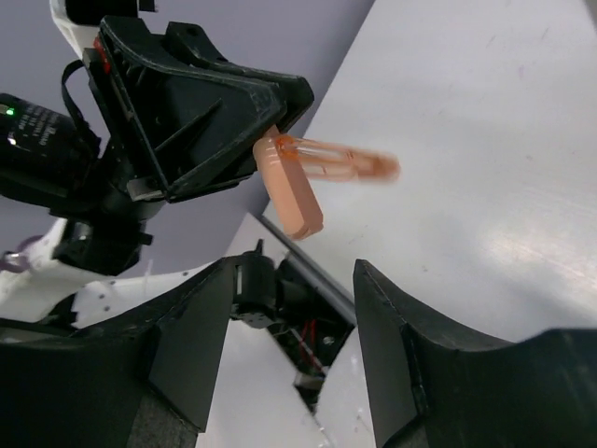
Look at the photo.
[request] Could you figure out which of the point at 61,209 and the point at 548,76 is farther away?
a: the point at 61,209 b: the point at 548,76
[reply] b: the point at 548,76
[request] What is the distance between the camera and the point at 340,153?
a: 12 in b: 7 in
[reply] b: 7 in
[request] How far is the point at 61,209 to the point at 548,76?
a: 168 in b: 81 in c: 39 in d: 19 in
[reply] d: 19 in
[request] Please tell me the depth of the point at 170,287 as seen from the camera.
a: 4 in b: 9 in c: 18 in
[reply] c: 18 in
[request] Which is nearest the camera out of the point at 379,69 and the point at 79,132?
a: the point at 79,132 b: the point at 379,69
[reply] a: the point at 79,132
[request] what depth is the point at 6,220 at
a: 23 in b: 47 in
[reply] a: 23 in
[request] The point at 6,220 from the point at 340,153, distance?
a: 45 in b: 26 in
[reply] b: 26 in
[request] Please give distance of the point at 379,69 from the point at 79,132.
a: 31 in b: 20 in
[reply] b: 20 in
